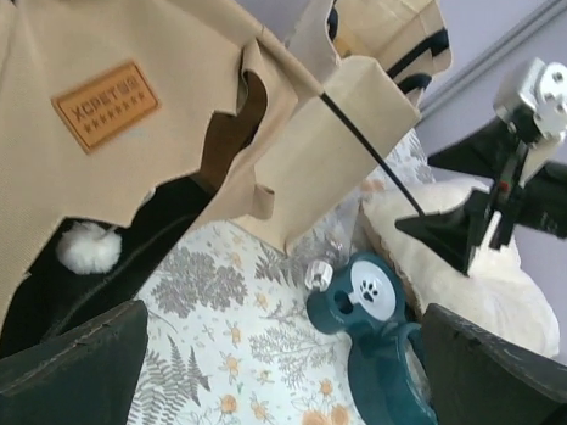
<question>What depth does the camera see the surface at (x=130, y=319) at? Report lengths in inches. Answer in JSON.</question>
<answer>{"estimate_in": 5.1}</answer>
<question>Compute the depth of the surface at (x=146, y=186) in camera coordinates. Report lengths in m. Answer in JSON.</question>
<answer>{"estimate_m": 0.272}</answer>
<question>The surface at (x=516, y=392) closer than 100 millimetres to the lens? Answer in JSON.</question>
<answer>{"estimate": true}</answer>
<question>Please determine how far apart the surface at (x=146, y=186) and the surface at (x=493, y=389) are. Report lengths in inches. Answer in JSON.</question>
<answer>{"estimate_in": 8.8}</answer>
